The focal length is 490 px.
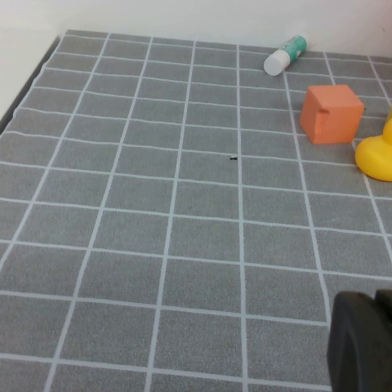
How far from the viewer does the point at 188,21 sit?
57.2 cm

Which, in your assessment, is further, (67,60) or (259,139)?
(67,60)

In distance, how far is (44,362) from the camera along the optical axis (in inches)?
9.95

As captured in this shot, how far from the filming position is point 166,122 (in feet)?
1.460

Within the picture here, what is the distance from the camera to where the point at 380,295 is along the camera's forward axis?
11.0cm

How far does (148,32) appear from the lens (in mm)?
585

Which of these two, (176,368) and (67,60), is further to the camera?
(67,60)

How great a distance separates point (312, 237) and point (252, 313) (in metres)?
0.081

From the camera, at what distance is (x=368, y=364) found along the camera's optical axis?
0.259 ft

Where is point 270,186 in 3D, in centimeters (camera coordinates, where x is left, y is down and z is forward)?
(-5.7, -0.7, 38.1)

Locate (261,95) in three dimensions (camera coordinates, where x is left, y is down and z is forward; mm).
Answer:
(-65, -100, 496)

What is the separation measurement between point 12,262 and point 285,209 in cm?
19.1

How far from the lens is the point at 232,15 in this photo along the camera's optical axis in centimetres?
56.4

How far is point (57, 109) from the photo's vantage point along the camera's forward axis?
1.481 feet

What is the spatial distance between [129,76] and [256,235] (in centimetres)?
25.5

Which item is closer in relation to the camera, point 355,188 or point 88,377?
point 88,377

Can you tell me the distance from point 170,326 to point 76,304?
5.6 cm

